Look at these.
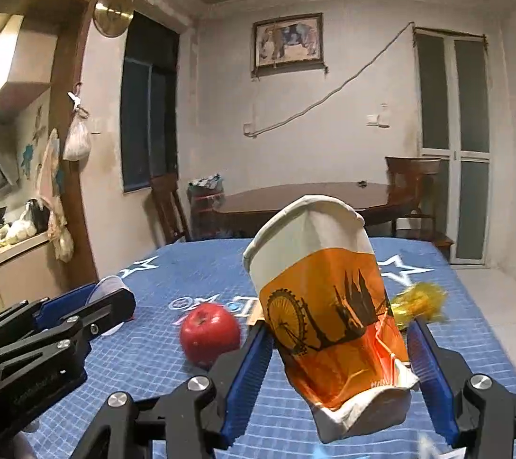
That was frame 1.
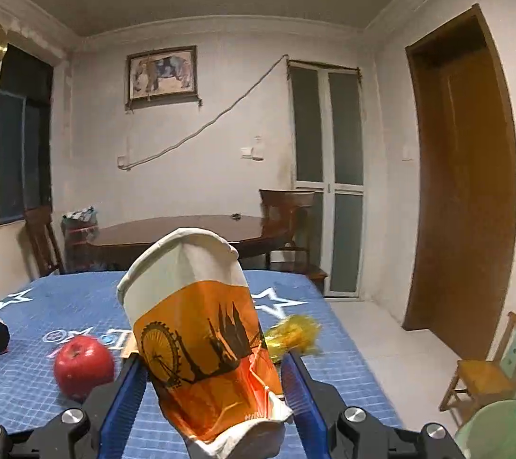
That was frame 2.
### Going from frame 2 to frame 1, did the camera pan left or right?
left

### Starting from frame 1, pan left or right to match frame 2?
right

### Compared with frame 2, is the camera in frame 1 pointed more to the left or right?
left

